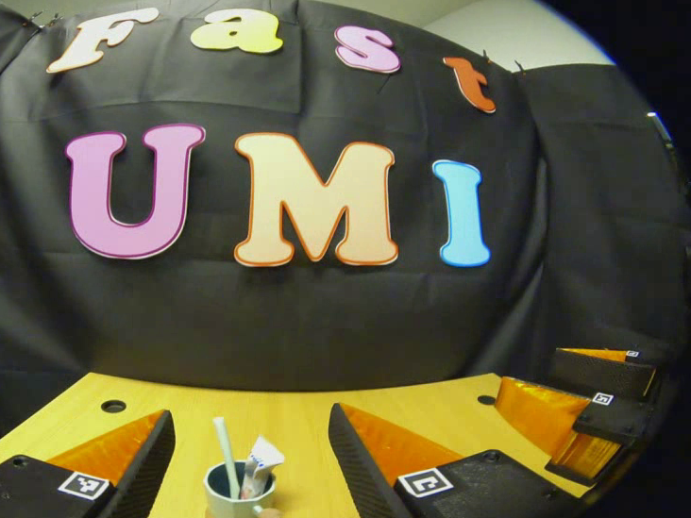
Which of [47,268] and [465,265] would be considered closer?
[47,268]

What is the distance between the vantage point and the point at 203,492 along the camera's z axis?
0.242m

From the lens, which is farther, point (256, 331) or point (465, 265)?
point (465, 265)

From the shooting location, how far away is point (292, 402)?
53.5 centimetres

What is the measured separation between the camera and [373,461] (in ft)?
0.288

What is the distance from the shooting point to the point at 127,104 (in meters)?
0.458

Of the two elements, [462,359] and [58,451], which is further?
[462,359]

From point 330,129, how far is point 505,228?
53.2cm

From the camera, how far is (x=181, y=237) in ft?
1.642

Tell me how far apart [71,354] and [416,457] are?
0.719 meters

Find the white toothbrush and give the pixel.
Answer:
[227,455]

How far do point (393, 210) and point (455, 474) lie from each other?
2.023 ft

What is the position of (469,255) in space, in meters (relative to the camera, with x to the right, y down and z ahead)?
(0.307, -0.015, 0.697)

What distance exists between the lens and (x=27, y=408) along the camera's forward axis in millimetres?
341

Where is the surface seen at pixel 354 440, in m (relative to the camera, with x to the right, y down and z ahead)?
(0.010, 0.084, 0.106)

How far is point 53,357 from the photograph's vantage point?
1.304ft

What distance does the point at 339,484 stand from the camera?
1.006ft

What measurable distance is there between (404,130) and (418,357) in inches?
23.97
